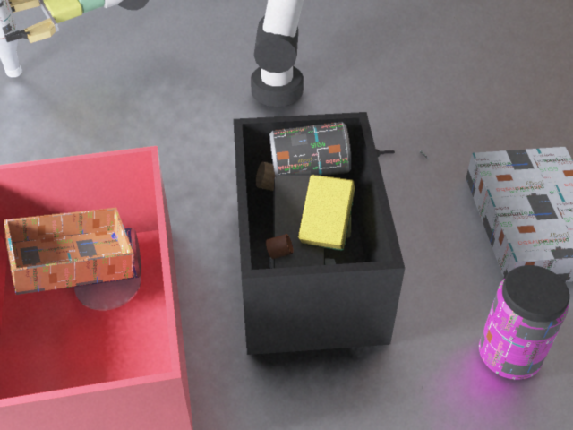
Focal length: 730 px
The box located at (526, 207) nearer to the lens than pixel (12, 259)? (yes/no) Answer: no
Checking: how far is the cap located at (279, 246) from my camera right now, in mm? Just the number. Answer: 979
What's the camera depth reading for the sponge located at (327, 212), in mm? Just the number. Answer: 980
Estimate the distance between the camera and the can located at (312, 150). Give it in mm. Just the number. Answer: 1032
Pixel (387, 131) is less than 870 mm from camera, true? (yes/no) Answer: no
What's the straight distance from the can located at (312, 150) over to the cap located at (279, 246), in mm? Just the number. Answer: 151
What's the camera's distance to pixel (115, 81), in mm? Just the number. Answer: 1424
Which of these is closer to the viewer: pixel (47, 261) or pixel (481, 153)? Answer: pixel (47, 261)
